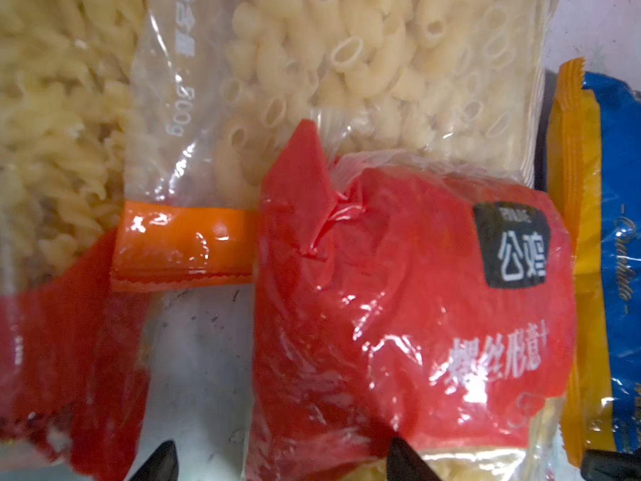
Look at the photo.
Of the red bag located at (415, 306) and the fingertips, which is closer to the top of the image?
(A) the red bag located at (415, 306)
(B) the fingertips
A
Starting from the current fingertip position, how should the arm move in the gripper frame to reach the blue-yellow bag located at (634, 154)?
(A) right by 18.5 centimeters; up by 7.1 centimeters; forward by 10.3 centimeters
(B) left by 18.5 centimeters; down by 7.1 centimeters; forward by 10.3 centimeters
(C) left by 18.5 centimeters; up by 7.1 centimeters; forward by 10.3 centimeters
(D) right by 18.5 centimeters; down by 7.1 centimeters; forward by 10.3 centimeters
A
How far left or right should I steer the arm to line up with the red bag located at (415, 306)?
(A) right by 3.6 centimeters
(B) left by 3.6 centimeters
A
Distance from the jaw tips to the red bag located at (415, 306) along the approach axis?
0.5 centimeters
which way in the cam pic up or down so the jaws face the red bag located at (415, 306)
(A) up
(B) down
A
